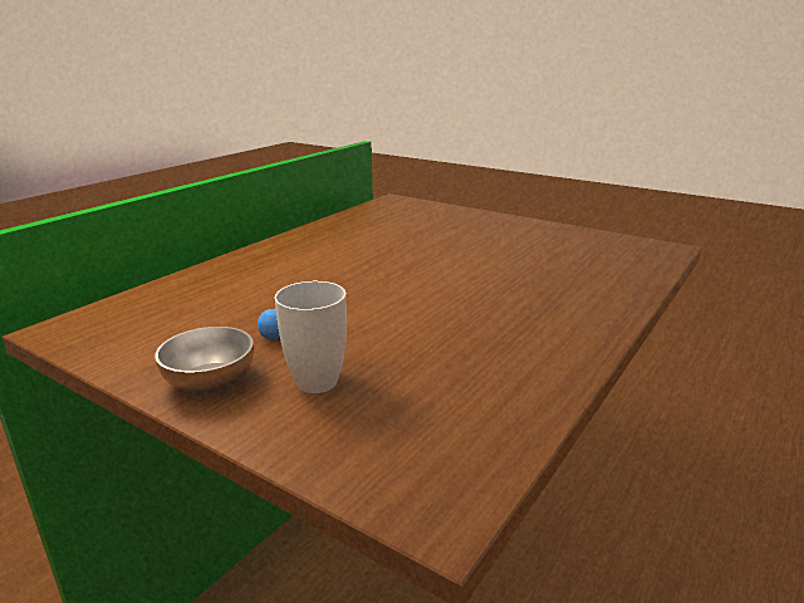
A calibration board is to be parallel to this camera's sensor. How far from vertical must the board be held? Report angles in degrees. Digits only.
25

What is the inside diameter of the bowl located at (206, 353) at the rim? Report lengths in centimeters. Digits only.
10.5

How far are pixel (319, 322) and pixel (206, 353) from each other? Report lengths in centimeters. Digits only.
19.9

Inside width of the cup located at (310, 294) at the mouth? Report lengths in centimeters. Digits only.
7.6

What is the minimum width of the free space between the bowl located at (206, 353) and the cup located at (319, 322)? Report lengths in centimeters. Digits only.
3.9

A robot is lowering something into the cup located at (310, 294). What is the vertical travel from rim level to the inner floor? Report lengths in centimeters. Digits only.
11.3

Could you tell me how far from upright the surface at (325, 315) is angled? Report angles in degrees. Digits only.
0

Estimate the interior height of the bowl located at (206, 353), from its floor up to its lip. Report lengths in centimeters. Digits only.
4.1

